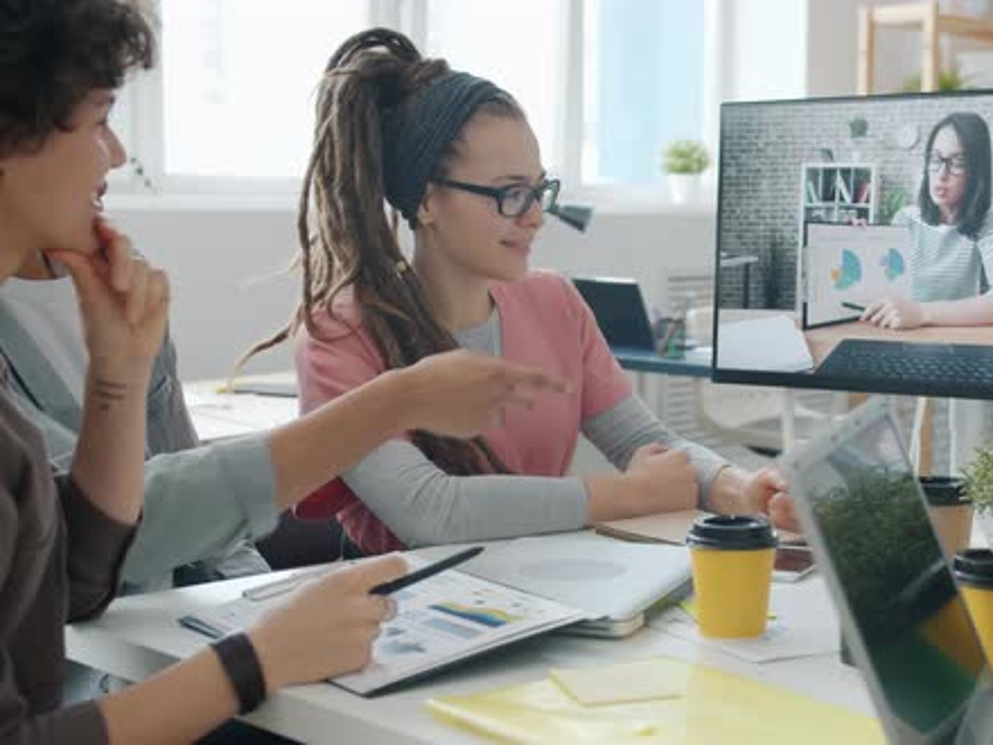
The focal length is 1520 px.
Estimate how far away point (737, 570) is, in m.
1.321
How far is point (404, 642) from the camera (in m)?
1.300
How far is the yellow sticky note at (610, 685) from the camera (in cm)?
119.0
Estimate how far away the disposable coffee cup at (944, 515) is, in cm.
148.7
